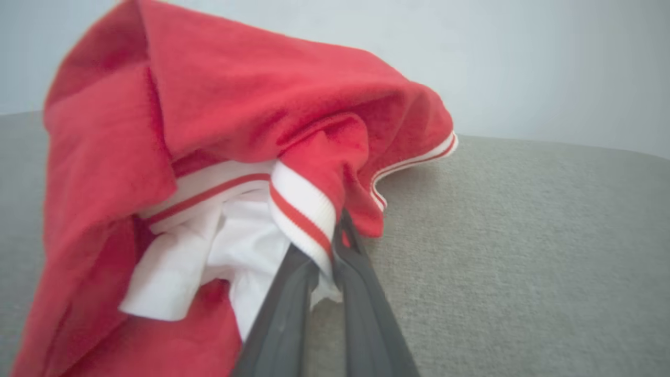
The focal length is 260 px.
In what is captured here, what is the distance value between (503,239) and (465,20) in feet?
1.11

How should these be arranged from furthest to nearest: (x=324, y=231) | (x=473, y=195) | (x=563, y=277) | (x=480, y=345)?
(x=473, y=195) → (x=563, y=277) → (x=480, y=345) → (x=324, y=231)

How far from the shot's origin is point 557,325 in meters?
0.13

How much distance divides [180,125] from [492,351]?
0.17 metres

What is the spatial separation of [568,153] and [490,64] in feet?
0.62

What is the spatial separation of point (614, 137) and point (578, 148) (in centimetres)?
23.5

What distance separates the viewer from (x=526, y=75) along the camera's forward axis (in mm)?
374

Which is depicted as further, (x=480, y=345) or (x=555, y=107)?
(x=555, y=107)

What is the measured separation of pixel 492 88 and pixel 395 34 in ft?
0.56

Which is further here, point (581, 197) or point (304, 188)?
point (581, 197)

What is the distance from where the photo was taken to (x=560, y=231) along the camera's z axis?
0.575 ft

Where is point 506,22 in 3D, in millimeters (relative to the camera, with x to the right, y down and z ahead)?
(232, -257, 338)

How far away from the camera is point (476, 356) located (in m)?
0.12

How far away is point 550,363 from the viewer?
0.383ft

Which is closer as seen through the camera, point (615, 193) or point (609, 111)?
point (615, 193)

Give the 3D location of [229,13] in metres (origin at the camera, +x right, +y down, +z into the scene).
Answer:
(-0.164, -0.300, 0.382)

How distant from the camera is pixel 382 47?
381 millimetres

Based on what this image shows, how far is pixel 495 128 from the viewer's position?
429mm

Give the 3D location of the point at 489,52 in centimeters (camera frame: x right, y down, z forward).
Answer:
(22.2, -22.8, 36.4)

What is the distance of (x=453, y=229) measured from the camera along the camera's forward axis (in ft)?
0.58

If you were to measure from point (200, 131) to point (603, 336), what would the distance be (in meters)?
0.21

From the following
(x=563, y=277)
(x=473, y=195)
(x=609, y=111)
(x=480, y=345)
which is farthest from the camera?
(x=609, y=111)

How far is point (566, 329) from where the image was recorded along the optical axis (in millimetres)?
127
